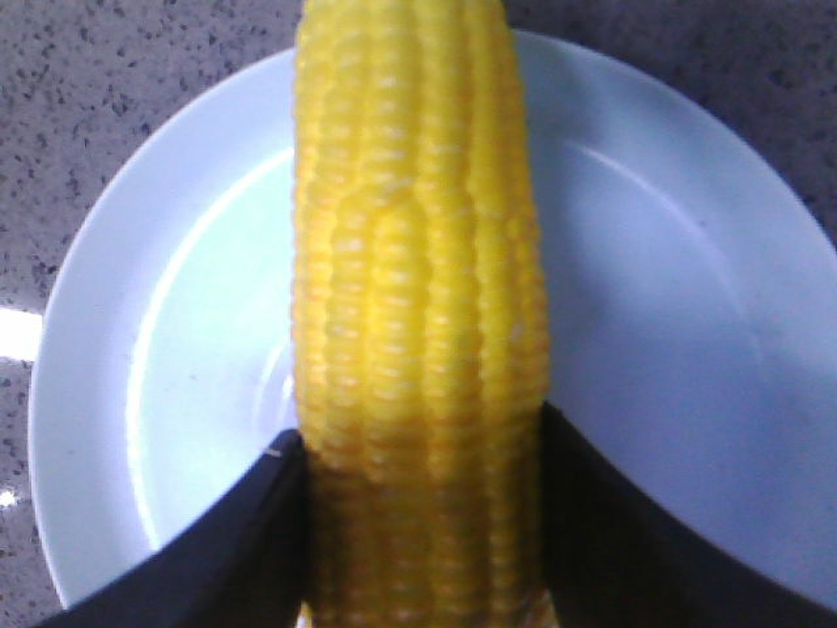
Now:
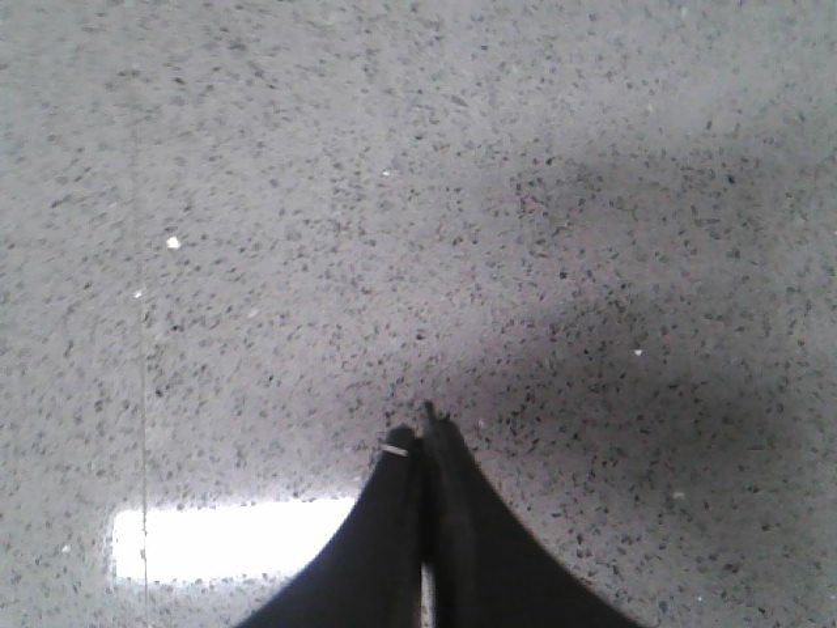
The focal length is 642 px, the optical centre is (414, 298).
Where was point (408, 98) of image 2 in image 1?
out of view
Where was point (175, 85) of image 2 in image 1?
out of view
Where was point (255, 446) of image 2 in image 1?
out of view
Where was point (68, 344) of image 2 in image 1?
out of view
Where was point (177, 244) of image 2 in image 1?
out of view
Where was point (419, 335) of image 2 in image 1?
out of view
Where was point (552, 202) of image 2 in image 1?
out of view
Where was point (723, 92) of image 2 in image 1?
out of view
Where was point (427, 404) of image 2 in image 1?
out of view
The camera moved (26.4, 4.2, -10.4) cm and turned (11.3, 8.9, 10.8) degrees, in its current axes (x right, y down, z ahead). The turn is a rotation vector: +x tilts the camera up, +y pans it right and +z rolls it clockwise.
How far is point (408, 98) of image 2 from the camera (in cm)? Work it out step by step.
Match in image 1: out of view, so can't triangulate
Depth by eye ≈ 24.1 cm
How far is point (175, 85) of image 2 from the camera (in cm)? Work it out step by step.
Match in image 1: out of view, so can't triangulate
Depth by eye ≈ 24.8 cm
